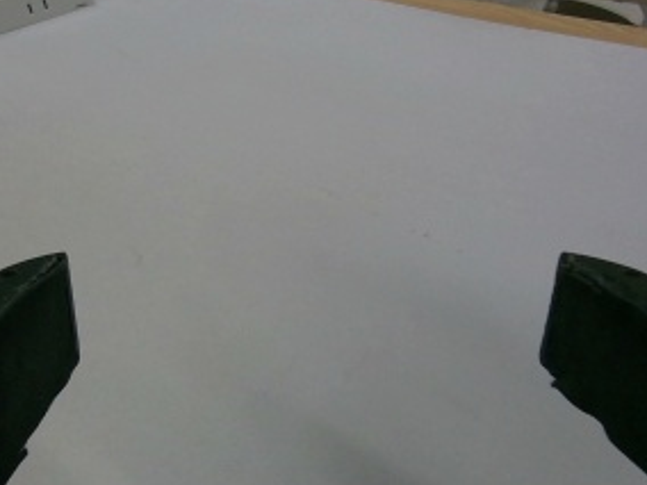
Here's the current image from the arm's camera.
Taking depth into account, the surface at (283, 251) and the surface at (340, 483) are 91 mm apart.
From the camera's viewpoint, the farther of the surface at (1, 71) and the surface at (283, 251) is the surface at (1, 71).
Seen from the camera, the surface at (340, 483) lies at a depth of 139 mm.
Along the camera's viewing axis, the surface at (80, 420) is 146 mm out.
